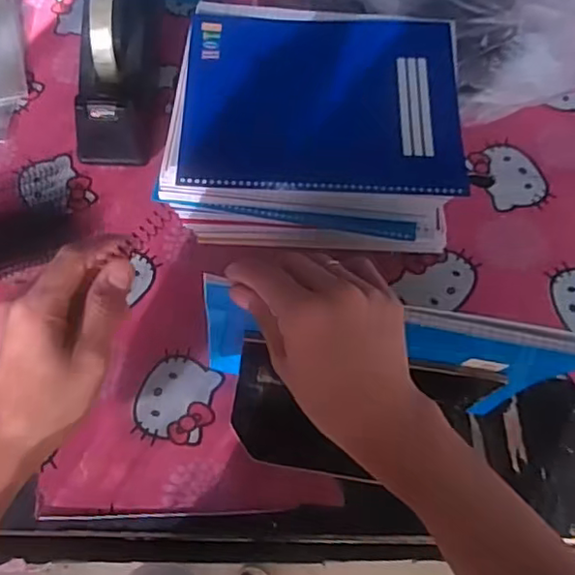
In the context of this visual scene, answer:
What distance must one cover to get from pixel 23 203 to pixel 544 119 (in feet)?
1.938

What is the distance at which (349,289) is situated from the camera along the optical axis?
35.3 cm

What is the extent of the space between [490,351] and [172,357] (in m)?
0.281

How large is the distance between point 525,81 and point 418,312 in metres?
0.404

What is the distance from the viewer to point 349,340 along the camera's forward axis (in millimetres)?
342

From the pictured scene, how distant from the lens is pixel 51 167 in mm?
668

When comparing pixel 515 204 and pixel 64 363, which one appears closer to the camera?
pixel 64 363

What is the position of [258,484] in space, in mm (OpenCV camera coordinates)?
(-29, 178, 551)

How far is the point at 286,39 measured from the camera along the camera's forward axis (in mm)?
627

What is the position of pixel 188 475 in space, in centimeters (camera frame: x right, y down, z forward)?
(-9.2, 17.1, 54.4)

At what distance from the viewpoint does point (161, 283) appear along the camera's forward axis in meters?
0.622

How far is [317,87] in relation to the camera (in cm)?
61.0

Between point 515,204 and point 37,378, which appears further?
point 515,204

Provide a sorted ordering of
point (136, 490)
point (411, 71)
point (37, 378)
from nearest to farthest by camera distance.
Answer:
point (37, 378)
point (136, 490)
point (411, 71)

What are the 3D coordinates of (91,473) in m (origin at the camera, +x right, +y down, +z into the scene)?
(-0.179, 0.169, 0.533)

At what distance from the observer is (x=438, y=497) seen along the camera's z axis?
1.176 feet

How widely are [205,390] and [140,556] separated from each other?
0.161 metres

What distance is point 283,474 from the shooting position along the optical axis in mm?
554

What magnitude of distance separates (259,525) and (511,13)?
56.1 cm

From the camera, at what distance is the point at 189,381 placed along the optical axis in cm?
57.9

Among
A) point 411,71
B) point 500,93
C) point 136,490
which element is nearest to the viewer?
point 136,490

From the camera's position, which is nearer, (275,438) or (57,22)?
(275,438)

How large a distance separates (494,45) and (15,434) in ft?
1.955
